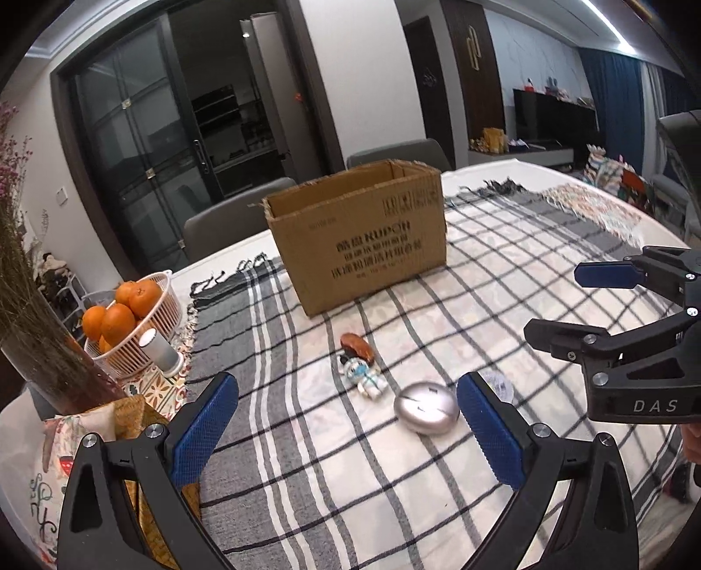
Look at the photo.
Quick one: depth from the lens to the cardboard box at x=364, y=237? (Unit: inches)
Maybe 12.9 in.

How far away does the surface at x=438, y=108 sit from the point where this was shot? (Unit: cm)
The camera is 250.3 cm from the surface at x=438, y=108.

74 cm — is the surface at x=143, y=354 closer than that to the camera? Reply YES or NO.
YES.

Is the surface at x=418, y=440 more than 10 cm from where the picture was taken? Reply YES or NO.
YES.

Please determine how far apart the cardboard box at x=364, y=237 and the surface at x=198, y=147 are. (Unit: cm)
About 140.2 cm apart.

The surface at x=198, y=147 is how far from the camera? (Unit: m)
1.155 m from the camera.

